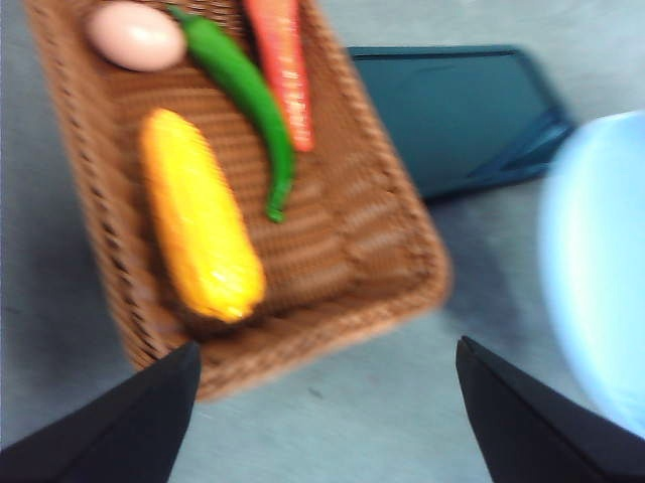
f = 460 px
Horizontal move in the image needed to bring the basket at (355, 262) to the green chili pepper: left.
In camera directions, the corn at (214, 266) must be moved to the tan egg at (135, 35) by 6.6 centimeters left, 15.2 centimeters up and 5.4 centimeters forward.
The green chili pepper is the target; the vertical direction the corn needs to travel in the image is up.
The vertical direction in the picture that takes the green chili pepper to the basket at (355, 262) is down.
